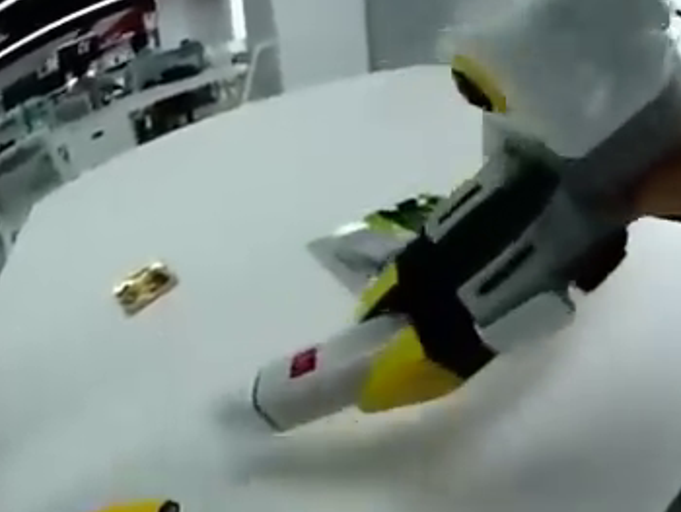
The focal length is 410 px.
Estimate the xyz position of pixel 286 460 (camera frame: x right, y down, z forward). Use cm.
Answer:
(-3.5, 11.3, 21.3)

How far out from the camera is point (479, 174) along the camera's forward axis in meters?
0.18

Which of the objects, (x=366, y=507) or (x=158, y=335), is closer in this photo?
(x=366, y=507)

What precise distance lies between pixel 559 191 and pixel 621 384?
16.0 centimetres

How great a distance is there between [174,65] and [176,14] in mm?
2932

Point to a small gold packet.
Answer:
(144, 287)

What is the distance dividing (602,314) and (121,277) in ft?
1.56

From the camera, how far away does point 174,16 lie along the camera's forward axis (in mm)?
4838

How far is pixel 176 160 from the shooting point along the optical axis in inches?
30.18

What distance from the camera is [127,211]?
594mm

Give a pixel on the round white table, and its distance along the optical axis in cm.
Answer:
[246,176], 59.6 cm

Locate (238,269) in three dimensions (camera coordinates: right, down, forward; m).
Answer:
(-0.098, 0.011, 0.385)

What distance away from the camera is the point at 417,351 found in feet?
0.48

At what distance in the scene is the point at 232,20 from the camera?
5.20m

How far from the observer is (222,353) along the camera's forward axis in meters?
0.29

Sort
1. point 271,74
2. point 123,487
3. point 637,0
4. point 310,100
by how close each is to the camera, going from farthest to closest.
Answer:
point 271,74, point 310,100, point 123,487, point 637,0

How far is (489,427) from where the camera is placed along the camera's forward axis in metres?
0.20

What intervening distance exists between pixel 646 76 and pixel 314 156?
21.48 inches

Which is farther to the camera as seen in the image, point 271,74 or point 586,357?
point 271,74
